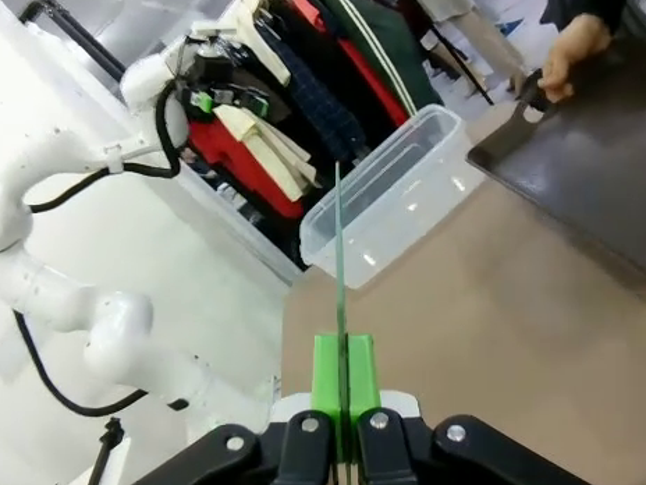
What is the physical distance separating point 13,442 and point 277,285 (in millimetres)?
1855

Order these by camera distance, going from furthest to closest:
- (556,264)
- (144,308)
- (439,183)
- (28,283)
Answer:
(144,308) > (28,283) > (439,183) > (556,264)

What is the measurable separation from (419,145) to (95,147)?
24.10 inches

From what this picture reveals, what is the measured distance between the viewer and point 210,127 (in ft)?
6.578

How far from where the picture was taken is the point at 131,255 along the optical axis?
194.5 cm

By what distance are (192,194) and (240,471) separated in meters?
2.154

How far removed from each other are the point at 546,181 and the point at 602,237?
129 millimetres

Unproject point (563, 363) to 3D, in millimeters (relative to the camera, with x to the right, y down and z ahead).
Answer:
(214, 110, 408)

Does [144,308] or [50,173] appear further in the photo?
[144,308]

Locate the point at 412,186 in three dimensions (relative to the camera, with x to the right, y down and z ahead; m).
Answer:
(0.129, -0.081, 0.713)

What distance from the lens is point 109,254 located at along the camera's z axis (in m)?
1.930

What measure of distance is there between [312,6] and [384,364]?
4.878 ft

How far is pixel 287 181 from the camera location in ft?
6.676

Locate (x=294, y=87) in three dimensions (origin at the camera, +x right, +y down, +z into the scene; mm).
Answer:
(-108, -575, 1806)

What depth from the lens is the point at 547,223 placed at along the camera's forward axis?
22.14 inches

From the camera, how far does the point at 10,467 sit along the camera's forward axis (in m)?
2.398

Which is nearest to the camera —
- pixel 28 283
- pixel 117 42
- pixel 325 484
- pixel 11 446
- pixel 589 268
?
pixel 325 484

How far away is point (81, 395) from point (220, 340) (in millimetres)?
806

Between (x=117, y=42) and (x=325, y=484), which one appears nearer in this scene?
(x=325, y=484)

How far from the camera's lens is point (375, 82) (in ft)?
5.824

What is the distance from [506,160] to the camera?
0.595 metres

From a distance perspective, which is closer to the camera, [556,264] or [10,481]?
[556,264]

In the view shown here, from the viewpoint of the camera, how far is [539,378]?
0.416 m
